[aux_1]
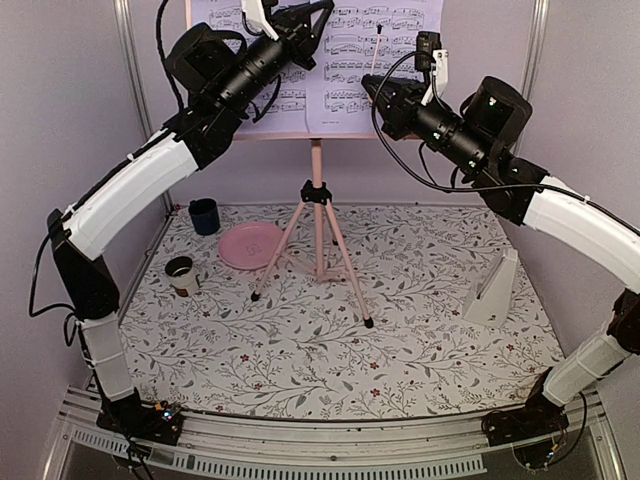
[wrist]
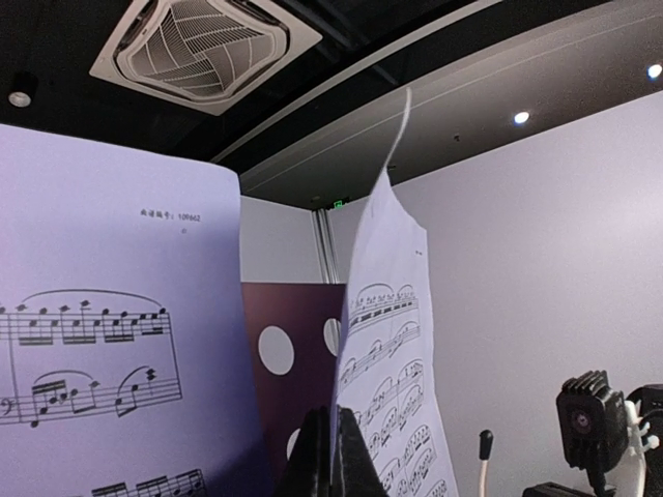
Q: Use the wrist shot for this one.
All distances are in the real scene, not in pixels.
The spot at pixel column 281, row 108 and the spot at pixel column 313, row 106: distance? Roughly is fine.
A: 0.4 m
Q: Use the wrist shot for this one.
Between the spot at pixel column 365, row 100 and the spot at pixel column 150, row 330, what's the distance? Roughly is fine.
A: 2.7 m
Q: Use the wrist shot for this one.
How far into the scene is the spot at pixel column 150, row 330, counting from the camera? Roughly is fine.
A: 0.1 m
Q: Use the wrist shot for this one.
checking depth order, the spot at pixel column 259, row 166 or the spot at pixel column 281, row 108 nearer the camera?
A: The spot at pixel column 281, row 108
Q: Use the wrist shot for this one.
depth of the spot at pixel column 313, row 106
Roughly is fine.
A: 2.6 m
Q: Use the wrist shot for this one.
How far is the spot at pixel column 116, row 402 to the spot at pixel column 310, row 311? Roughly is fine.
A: 0.1 m
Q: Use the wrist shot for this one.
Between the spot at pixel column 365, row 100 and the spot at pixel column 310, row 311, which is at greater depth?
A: The spot at pixel column 365, row 100
